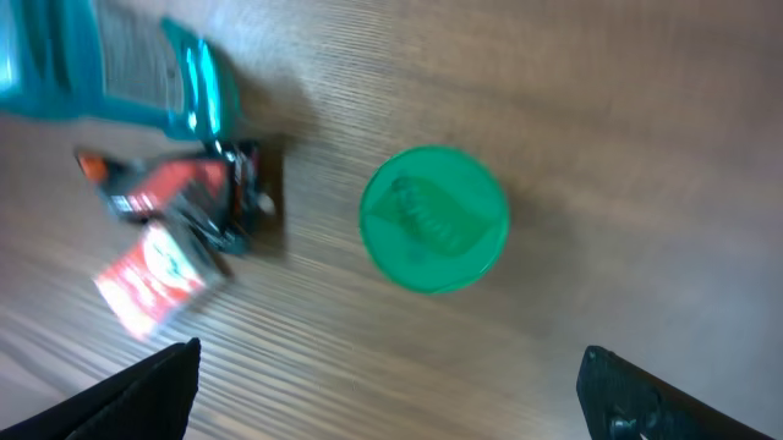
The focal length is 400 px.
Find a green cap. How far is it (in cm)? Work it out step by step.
Position in the image: (433, 208)
Edges: (381, 166), (486, 272)
Size in the image = √((486 − 381)² + (272 − 166)²) = 149 px
True size ≈ 6.5 cm
Depth = focal length × true size ÷ size in the image = 400 × 6.5 ÷ 149 = 17.4 cm
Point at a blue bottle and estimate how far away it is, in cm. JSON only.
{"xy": [104, 62], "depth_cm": 19.3}
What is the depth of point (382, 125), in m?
0.258
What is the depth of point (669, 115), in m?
0.224
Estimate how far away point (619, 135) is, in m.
0.230
